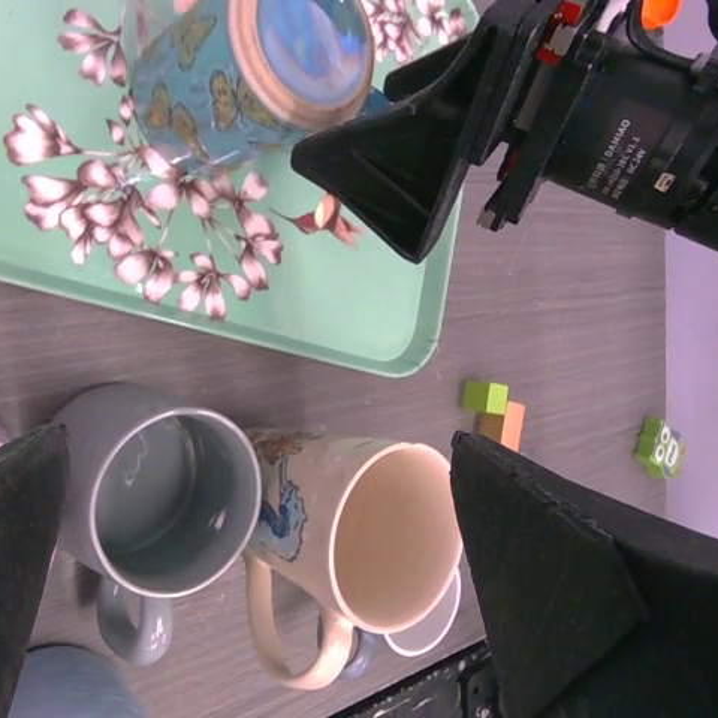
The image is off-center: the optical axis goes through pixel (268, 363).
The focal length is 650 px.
[request] What is the vector from the point where the gripper's fingertips close together to the beige mug? Camera axes: x right, y down, z forward. Unit: m.
[reply] (0.053, 0.082, 0.228)
